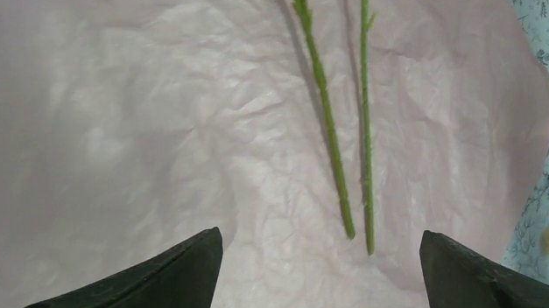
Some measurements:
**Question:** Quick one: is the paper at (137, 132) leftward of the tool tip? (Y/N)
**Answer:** Y

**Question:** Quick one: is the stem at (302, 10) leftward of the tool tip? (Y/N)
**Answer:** Y

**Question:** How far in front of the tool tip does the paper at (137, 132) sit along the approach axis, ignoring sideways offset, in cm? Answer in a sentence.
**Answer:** The axial distance from the jaws to the paper at (137, 132) is 8.6 cm.

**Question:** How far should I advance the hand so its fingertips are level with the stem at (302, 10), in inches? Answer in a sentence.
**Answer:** Ignoring sideways offset, the stem at (302, 10) is ahead of the fingertips along the gripper's axis by 6.9 in.

